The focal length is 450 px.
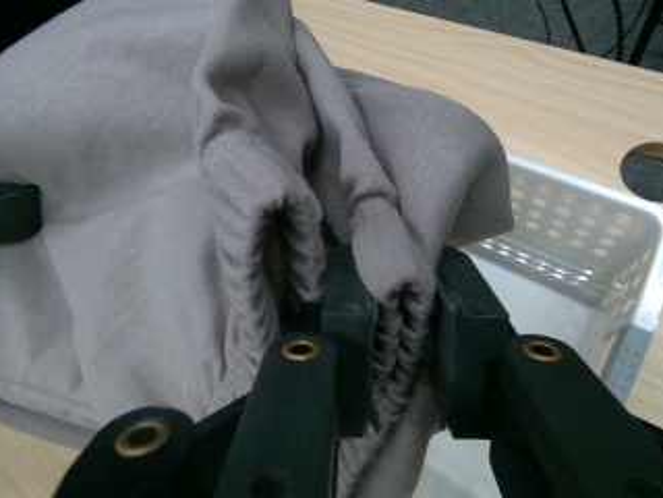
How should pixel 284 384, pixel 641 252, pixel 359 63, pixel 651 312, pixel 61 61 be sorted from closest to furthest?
pixel 284 384 < pixel 61 61 < pixel 651 312 < pixel 641 252 < pixel 359 63

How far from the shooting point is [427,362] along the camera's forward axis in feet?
0.300

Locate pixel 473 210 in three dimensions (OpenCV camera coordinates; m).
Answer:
(0.036, -0.010, 0.111)

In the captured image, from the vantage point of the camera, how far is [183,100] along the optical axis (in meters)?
0.155

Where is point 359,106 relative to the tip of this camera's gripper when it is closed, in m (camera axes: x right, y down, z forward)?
(-0.007, -0.043, 0.005)

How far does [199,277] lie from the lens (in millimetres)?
125

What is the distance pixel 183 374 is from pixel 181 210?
0.169 feet

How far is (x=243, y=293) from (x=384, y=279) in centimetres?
2.9

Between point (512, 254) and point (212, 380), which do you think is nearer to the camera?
point (212, 380)

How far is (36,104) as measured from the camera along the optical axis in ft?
0.509

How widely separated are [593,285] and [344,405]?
27.4cm

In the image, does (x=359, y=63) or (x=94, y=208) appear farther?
(x=359, y=63)

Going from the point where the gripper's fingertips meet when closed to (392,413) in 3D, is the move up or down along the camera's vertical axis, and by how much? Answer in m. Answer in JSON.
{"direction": "down", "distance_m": 0.027}

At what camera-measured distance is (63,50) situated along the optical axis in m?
0.161

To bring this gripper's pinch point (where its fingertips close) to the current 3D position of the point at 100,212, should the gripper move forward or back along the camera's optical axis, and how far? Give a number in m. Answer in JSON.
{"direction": "forward", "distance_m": 0.060}

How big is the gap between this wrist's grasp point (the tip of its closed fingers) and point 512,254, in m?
0.233

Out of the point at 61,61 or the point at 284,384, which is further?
the point at 61,61

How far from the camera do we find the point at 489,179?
0.344ft

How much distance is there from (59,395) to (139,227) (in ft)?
0.227

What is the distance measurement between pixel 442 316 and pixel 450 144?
3.6 cm

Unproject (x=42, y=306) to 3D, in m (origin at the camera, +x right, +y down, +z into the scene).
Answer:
(-0.109, 0.022, 0.174)

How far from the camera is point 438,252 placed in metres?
0.094

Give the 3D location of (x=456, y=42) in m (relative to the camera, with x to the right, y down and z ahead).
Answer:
(0.113, -0.185, 0.397)

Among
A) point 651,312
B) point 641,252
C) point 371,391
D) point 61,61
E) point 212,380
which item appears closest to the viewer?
point 371,391

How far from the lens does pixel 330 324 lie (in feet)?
0.251

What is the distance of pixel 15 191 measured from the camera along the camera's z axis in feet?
0.546

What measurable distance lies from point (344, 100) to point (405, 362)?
0.065 metres
